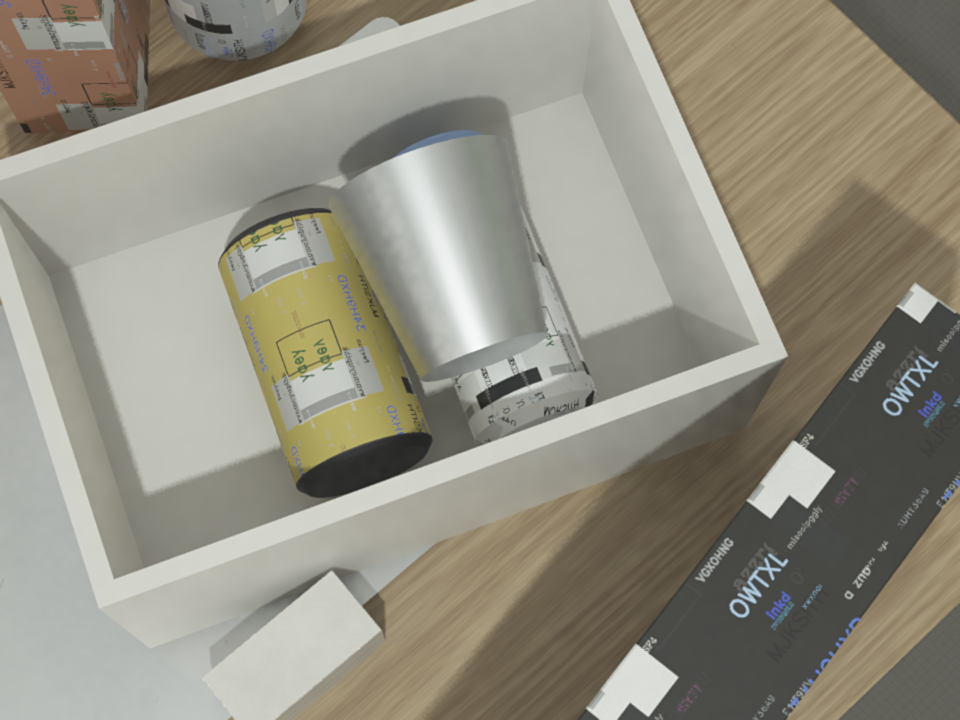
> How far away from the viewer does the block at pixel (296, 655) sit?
30.9in
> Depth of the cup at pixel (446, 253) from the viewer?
29.2in
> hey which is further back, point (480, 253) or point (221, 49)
point (221, 49)
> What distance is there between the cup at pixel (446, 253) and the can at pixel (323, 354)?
3.4in
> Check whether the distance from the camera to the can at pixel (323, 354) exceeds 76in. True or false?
false
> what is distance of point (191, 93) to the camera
35.7in
